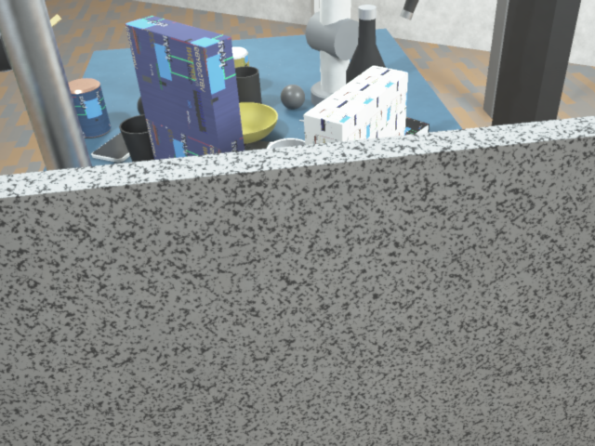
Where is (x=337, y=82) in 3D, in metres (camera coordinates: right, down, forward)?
(0.092, -0.320, 1.390)

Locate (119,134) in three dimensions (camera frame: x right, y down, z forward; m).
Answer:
(-0.383, -0.191, 1.346)

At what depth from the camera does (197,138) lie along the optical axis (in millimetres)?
1023

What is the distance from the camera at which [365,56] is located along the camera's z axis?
3.503 feet

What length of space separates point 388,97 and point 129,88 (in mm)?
920

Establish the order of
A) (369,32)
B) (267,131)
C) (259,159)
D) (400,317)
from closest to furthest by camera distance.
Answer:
(259,159), (400,317), (369,32), (267,131)

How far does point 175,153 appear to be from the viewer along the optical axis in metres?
1.091

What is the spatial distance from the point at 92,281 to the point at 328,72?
3.778 ft

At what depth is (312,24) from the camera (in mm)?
1350

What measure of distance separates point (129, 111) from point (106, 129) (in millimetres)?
119

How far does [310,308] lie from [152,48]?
2.515ft

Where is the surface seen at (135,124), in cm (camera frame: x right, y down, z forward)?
(-30.7, -18.8, 118.3)

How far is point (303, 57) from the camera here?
1.700m

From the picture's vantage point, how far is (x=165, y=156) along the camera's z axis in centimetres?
111.9

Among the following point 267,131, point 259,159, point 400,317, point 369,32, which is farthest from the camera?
point 267,131

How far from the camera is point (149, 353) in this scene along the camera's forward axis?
0.335 meters

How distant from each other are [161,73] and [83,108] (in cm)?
38.2

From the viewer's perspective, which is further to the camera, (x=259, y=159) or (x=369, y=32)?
(x=369, y=32)

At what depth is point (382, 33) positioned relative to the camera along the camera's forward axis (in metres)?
1.831

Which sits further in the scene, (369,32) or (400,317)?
(369,32)

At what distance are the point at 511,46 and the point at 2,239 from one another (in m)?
1.986

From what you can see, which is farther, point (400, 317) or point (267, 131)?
point (267, 131)

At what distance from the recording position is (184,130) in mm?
1037
